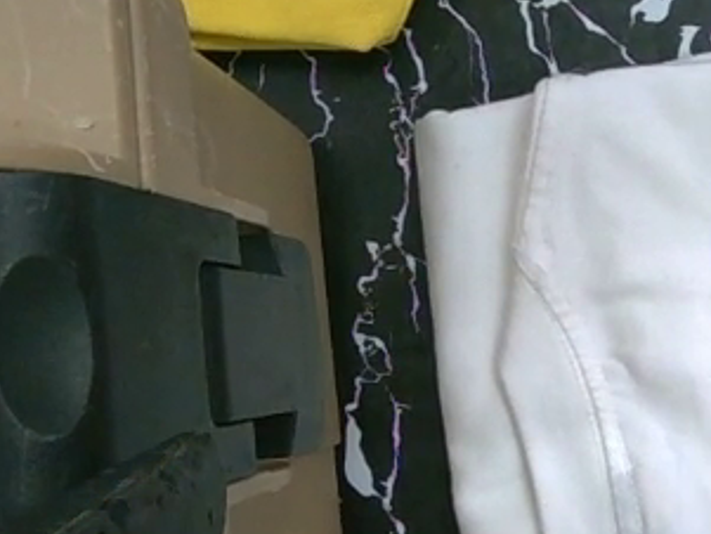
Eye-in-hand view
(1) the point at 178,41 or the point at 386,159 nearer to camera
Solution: The point at 178,41.
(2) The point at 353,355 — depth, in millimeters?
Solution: 343 mm.
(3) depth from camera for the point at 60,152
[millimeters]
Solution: 159 mm.
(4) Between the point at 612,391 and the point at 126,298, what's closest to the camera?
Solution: The point at 126,298.
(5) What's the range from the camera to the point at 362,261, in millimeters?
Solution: 345 mm.
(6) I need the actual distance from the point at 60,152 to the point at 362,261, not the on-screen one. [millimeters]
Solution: 192 mm.
